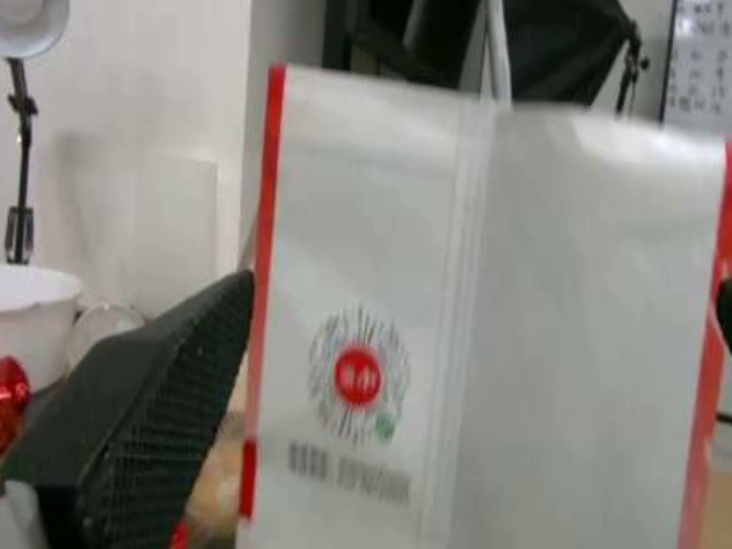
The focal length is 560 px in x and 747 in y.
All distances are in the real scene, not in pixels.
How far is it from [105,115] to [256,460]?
85.8 cm

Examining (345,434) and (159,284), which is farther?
(159,284)

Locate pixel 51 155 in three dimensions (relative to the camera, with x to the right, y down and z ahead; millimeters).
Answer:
(-534, -153, 1028)

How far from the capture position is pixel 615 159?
0.601ft

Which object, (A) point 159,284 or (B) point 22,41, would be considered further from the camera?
(A) point 159,284

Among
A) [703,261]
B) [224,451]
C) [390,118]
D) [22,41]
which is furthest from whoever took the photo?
[22,41]

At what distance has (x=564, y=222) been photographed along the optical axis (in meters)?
0.19

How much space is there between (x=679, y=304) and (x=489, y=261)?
0.219ft

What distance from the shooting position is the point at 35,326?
678 millimetres

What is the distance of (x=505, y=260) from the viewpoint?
202 millimetres

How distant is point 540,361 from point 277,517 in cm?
12.7

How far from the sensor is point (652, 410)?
18.5cm

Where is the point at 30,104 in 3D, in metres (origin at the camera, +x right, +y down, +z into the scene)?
(-0.492, -0.189, 0.889)

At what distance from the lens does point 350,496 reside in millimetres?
238

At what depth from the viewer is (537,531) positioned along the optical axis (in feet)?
0.67

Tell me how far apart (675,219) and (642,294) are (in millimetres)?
22

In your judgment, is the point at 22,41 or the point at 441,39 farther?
the point at 441,39

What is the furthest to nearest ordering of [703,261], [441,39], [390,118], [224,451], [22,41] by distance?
1. [441,39]
2. [22,41]
3. [224,451]
4. [390,118]
5. [703,261]

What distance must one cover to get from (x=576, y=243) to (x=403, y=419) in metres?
0.09

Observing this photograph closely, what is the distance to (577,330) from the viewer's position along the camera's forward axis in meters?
0.19

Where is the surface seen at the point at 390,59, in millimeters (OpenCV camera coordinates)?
(50, -314, 1096)

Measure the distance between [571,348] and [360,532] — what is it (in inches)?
4.18

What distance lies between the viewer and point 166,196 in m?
0.92
